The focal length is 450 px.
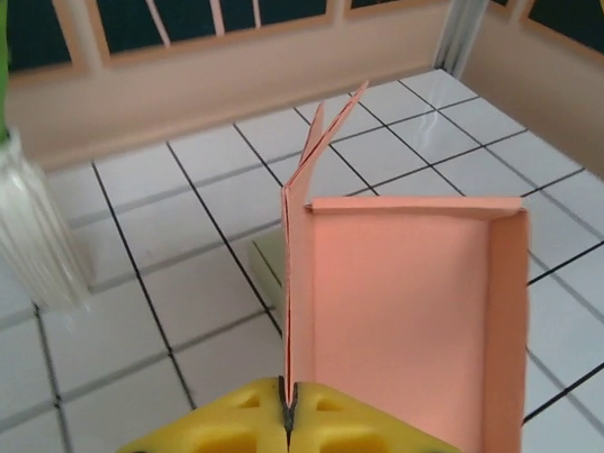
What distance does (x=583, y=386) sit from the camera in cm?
40.8

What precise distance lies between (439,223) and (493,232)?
2.7cm

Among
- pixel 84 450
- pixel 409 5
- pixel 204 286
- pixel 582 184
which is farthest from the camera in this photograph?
pixel 409 5

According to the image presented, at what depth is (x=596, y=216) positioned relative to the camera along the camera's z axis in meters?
0.564

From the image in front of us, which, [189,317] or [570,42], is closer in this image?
[189,317]

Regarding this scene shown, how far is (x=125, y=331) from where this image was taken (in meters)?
0.409

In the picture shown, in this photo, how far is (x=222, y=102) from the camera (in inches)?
25.64

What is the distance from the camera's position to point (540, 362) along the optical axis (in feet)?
1.380

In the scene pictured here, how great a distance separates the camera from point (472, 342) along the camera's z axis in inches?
9.18

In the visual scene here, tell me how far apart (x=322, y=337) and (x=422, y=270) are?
63 millimetres

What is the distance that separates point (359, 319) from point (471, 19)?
706mm

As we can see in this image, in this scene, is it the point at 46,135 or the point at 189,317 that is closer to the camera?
the point at 189,317

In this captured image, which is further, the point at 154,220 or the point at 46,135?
the point at 46,135

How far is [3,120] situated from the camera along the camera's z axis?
11.36 inches

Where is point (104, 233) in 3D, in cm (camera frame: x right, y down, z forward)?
(-22.1, 0.8, 48.7)

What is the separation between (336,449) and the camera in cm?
7.0

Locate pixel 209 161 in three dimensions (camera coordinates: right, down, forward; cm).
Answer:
(-12.1, -8.5, 58.2)

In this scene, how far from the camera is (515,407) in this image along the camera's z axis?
0.218 m

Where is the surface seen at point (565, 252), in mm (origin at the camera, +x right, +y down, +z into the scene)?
(302, 30, 519)

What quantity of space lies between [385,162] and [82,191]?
387 mm

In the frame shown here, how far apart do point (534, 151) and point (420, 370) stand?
20.78 inches

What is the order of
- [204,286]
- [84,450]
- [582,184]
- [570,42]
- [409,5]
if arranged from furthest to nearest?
[409,5] → [570,42] → [582,184] → [204,286] → [84,450]

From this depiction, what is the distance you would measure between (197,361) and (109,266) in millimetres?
147
